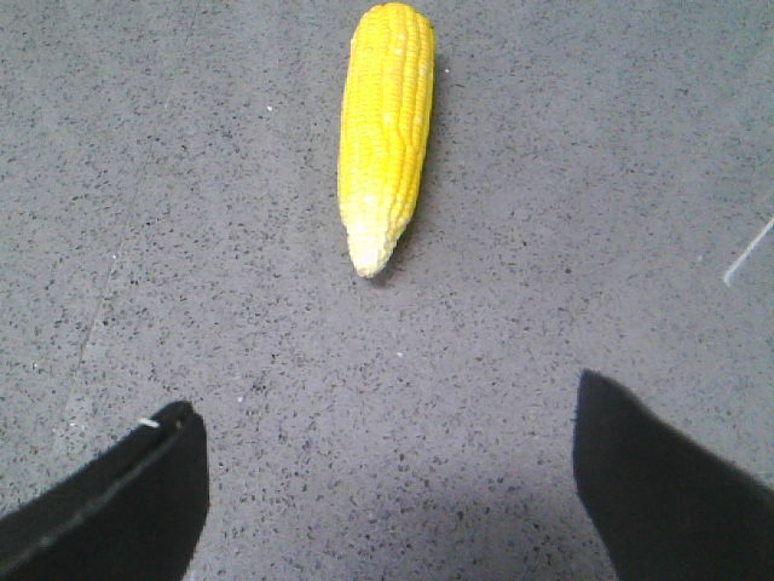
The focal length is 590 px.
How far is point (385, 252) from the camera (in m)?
0.290
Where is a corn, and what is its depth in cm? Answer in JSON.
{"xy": [388, 91], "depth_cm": 32.3}
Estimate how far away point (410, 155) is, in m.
0.309
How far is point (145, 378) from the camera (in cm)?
27.6
